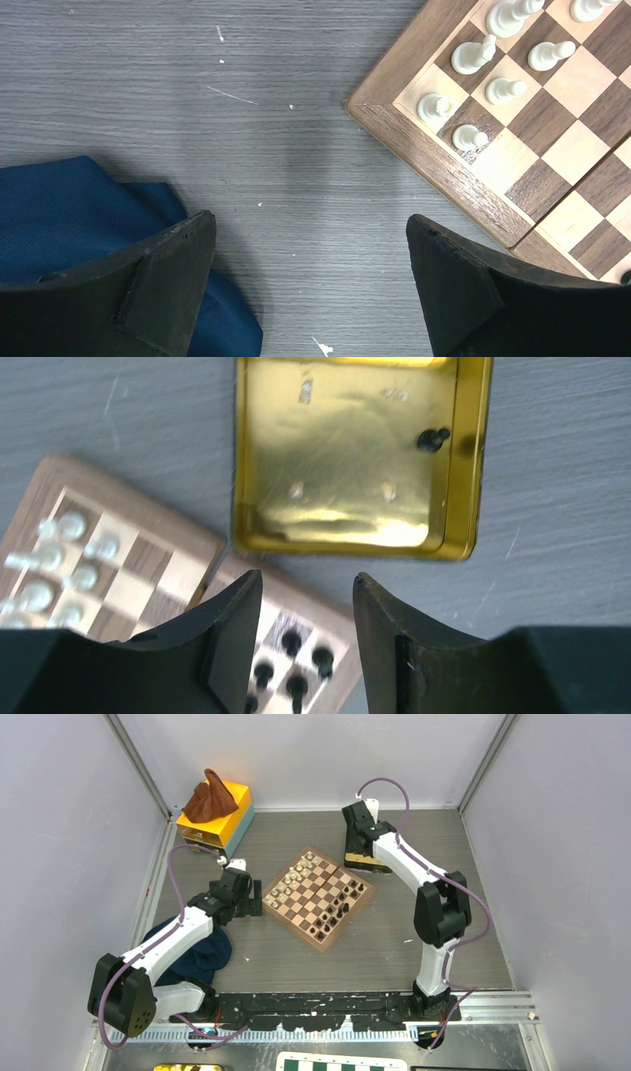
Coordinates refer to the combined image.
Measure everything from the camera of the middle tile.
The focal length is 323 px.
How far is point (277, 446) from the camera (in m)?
0.26
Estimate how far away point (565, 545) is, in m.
0.28
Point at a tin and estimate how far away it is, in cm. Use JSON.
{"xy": [350, 476], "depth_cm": 26.6}
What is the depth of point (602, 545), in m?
0.28
